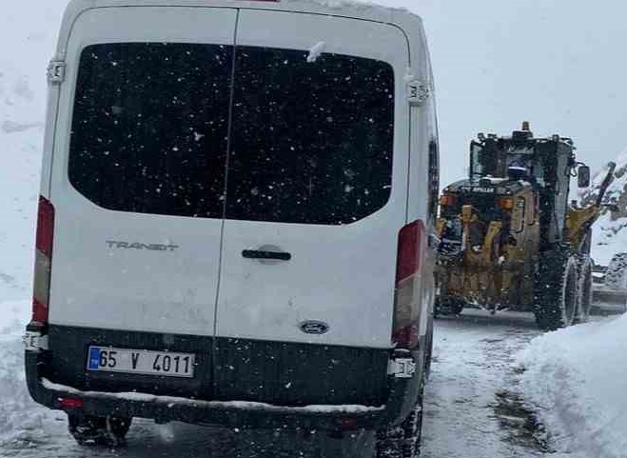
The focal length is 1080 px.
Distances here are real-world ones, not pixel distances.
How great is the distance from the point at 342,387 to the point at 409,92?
1.53 meters

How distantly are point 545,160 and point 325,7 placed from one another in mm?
11794

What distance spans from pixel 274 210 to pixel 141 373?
106cm

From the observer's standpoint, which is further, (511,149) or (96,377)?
(511,149)

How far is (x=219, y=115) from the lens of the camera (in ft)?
18.0

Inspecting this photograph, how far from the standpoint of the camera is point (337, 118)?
550cm

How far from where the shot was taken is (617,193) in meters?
48.0

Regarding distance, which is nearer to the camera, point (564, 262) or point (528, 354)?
point (528, 354)

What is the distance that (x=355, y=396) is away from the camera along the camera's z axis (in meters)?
5.46

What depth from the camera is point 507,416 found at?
8534mm

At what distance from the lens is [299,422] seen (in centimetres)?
546

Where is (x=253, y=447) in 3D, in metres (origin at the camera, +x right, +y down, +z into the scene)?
(-0.38, 1.40, 6.90)

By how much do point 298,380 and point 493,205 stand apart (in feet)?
34.0

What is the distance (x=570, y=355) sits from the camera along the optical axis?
1135 cm

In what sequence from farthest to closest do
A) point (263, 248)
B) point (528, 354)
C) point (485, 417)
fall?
point (528, 354) → point (485, 417) → point (263, 248)

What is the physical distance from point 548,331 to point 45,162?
10.9 metres

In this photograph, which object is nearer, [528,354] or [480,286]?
[528,354]

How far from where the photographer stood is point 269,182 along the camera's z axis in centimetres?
545

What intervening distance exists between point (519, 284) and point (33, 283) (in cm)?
1114

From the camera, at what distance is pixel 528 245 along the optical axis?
15739 mm

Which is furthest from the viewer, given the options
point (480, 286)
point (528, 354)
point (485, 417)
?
point (480, 286)

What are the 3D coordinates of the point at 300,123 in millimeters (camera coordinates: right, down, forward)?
(-62, -525, 5489)

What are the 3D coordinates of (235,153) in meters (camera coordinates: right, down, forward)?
(-0.38, -0.37, 5.47)
